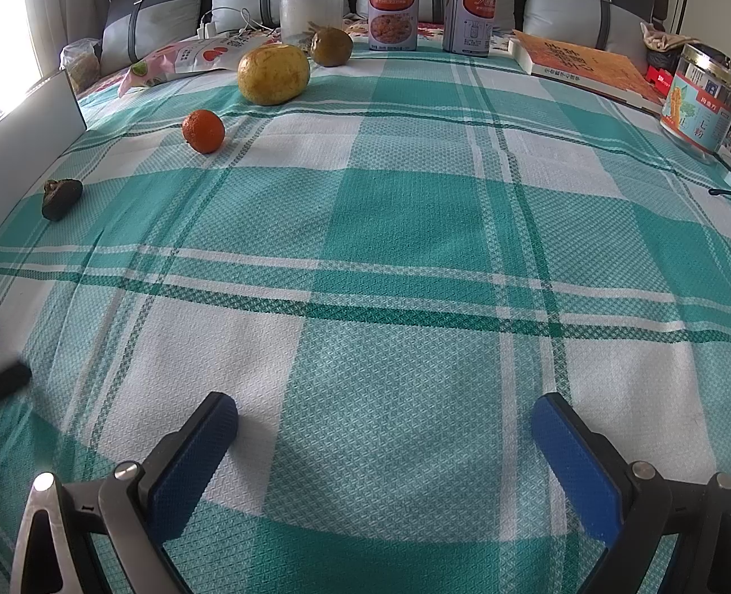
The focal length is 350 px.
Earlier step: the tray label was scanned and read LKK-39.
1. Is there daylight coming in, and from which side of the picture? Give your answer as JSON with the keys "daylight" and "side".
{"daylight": true, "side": "left"}
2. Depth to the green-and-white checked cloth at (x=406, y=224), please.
Roughly 16.1 centimetres from the viewpoint.
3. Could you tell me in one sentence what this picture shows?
A gripper with blue-padded fingers reaches over a checked cloth with some fruit-like items on it, with cans, a jar, a book and packaging around the far edges.
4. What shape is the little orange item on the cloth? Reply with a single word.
Round
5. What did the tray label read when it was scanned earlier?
The tray label read LKK-39.
